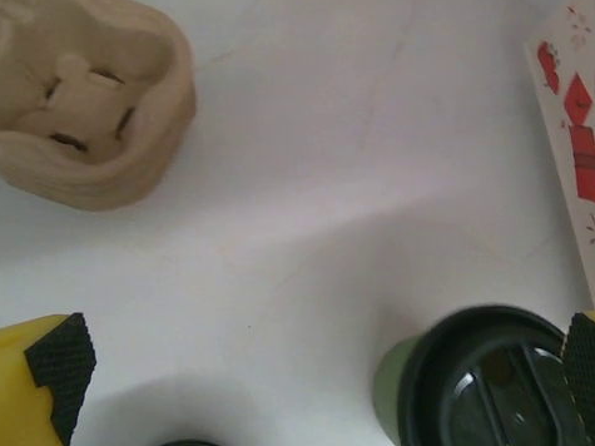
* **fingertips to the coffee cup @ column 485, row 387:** right: 6.4 centimetres / down: 9.3 centimetres / forward: 6.4 centimetres
